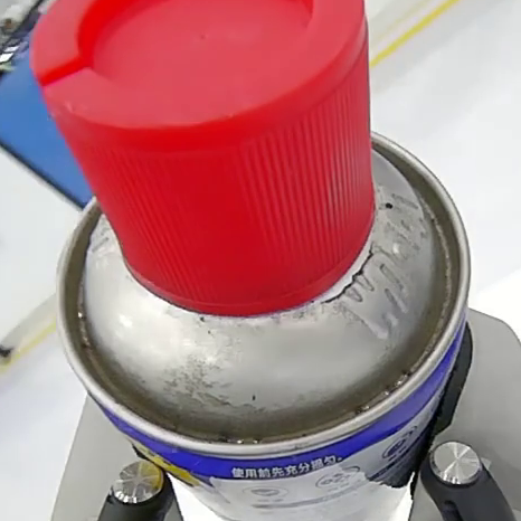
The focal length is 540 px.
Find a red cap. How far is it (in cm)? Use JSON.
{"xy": [202, 69], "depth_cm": 5.1}
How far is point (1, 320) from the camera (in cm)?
347.5
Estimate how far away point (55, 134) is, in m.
2.66
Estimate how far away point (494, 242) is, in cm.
141.2
